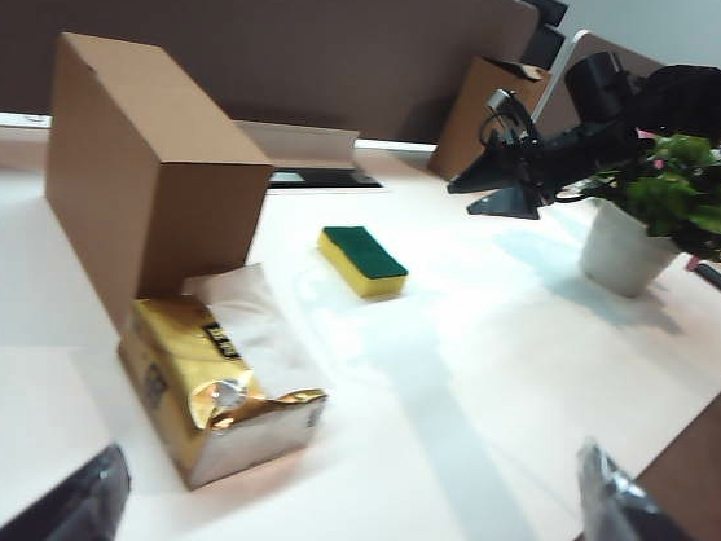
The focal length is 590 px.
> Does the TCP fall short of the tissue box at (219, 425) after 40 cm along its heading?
No.
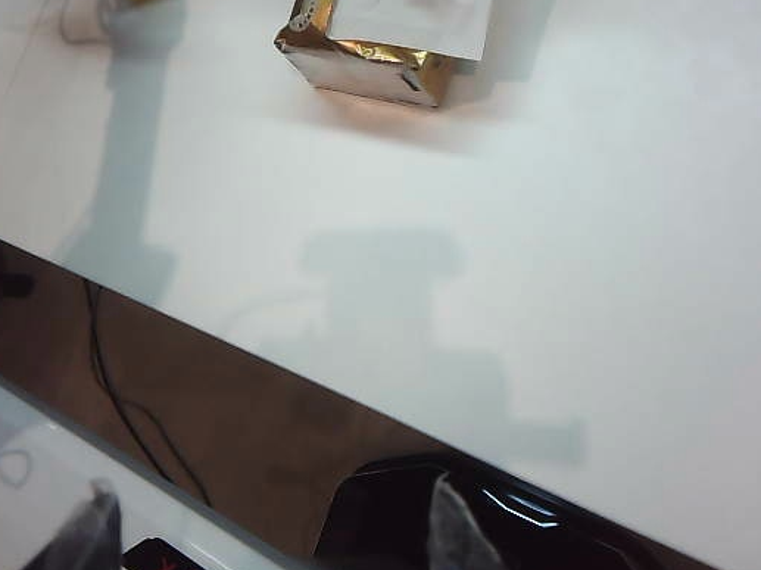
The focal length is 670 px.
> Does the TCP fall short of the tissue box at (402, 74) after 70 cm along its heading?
No.
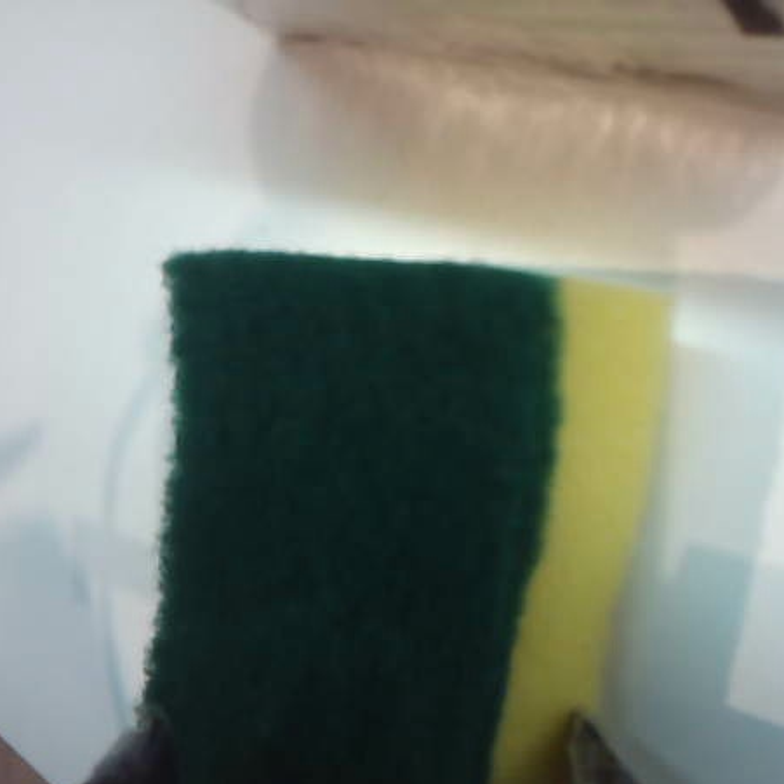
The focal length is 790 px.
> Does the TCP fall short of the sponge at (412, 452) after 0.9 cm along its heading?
Yes.
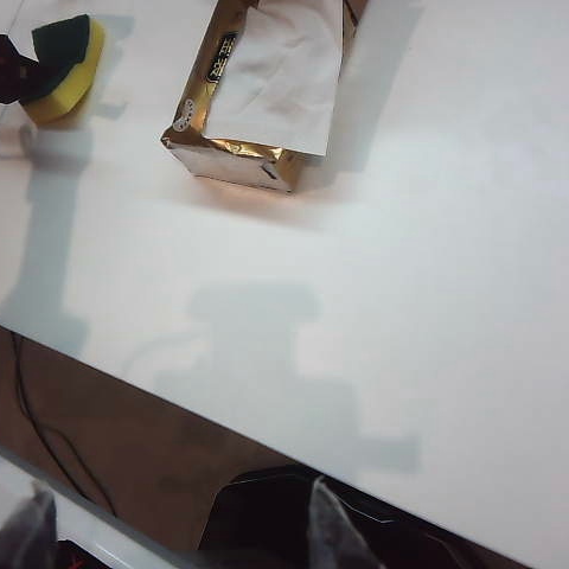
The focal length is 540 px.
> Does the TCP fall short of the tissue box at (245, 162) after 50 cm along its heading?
No.
